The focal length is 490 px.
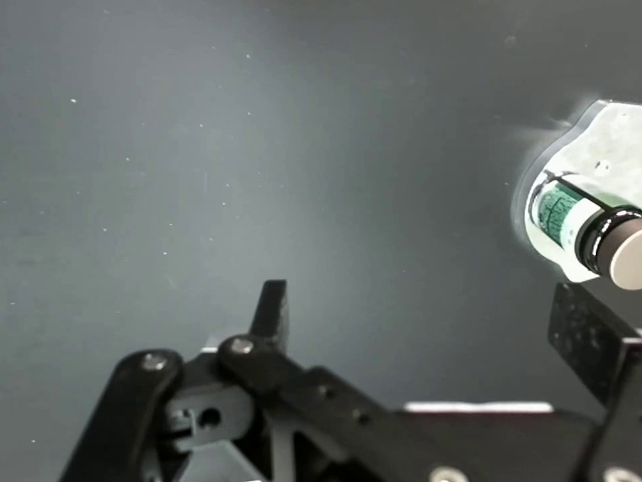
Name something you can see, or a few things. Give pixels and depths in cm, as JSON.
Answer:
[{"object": "bottle", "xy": [596, 227], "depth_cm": 38.6}]

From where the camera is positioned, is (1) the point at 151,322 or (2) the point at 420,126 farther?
(1) the point at 151,322

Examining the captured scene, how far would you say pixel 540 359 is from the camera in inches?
23.58

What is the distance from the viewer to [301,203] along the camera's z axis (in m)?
0.463

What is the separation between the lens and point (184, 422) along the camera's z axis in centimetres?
11.1

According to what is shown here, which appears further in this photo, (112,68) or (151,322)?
(151,322)

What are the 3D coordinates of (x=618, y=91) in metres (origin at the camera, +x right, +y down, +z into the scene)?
(0.279, -0.140, 0.456)

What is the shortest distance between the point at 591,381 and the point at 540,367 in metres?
0.526

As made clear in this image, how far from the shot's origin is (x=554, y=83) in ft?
1.457

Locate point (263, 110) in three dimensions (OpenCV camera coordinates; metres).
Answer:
(-0.049, -0.112, 0.421)

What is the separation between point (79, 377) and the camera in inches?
20.34

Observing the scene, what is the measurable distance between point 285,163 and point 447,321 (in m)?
0.262

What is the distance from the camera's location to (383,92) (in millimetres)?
427

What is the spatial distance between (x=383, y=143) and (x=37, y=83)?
28.7 centimetres

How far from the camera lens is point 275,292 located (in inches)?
5.60

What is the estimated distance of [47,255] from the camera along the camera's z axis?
1.481 ft

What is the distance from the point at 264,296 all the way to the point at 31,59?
353mm

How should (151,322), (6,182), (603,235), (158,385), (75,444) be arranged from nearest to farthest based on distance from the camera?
(158,385) < (603,235) < (6,182) < (151,322) < (75,444)
